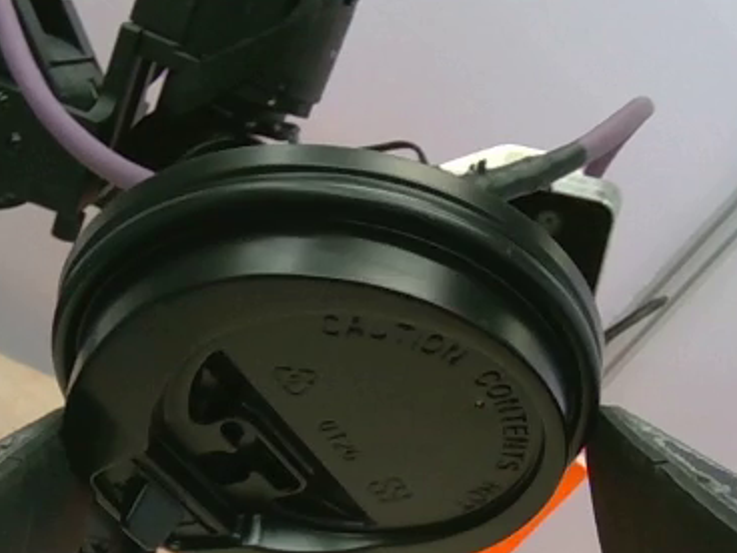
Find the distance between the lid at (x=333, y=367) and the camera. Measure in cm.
I'd estimate 12 cm.

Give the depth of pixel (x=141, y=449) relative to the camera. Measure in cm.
13 cm.

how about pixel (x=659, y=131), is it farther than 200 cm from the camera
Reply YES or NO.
NO

